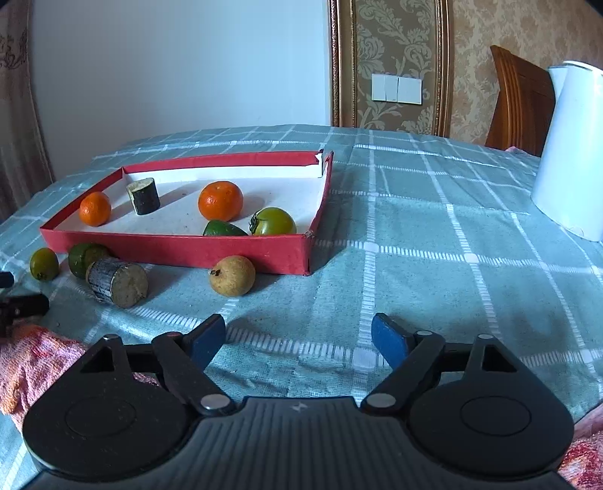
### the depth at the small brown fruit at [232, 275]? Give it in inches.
6.9

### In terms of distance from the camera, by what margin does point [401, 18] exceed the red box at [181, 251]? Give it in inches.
16.1

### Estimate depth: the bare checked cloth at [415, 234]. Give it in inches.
9.5

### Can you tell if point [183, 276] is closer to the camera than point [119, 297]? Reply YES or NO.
NO.

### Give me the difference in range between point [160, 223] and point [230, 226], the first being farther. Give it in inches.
2.7

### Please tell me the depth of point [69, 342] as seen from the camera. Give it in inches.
5.1

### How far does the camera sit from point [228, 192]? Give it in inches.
10.1

